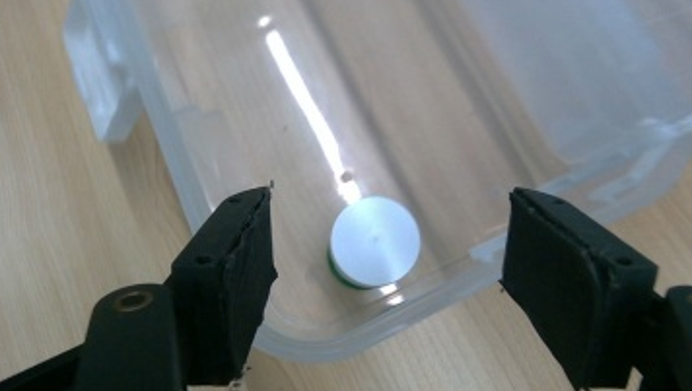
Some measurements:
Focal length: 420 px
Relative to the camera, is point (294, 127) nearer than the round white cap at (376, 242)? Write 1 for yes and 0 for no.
0
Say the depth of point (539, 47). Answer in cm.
Roughly 28.8 centimetres
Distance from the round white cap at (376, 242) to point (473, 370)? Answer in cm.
Roughly 9.9 centimetres
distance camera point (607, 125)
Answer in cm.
Roughly 27.6 centimetres
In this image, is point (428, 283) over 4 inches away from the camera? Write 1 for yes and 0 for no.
1
